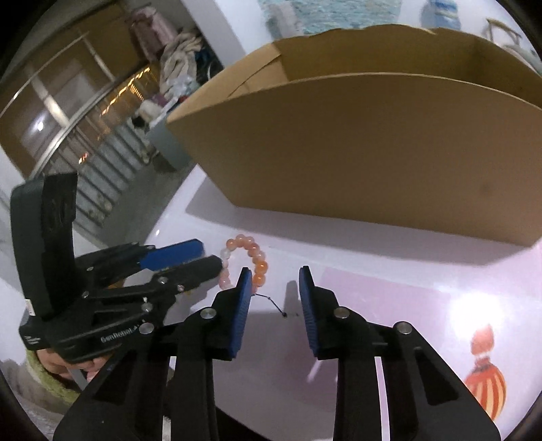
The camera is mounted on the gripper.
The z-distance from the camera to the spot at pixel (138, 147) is 183.7 cm.
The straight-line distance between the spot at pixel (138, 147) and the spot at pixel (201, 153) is 238.6 cm.
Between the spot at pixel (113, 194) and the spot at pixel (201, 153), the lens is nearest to the spot at pixel (201, 153).
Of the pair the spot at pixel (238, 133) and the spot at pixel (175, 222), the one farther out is the spot at pixel (175, 222).
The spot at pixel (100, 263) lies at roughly 11.6 cm from the camera.
